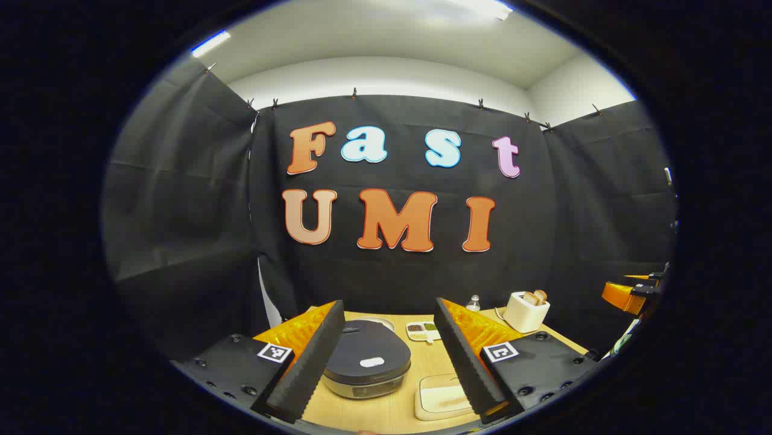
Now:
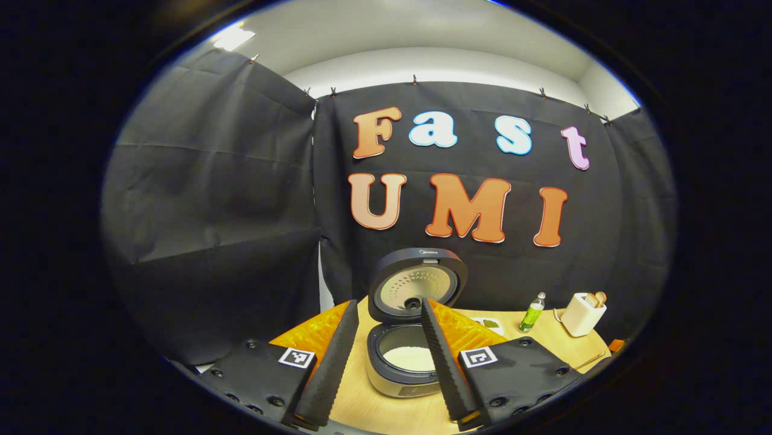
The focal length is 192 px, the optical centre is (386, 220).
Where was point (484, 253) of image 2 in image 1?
[415, 262]
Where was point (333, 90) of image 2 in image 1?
[275, 102]
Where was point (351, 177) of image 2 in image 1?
[284, 194]
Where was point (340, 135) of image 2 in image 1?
[276, 150]
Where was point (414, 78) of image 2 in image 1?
[353, 91]
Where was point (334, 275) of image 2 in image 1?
[276, 290]
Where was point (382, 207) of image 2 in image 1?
[315, 222]
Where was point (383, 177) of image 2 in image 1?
[315, 194]
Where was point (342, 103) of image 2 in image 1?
[282, 115]
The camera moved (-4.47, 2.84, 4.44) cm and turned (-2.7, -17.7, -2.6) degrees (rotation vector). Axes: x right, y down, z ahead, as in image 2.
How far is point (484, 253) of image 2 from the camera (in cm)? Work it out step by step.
In image 1: (415, 262)
Lens distortion: too large to triangulate
Depth by eye ~ 75.5 cm
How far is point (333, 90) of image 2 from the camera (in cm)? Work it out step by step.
In image 1: (275, 102)
Lens distortion: too large to triangulate
Depth by eye ~ 103.7 cm
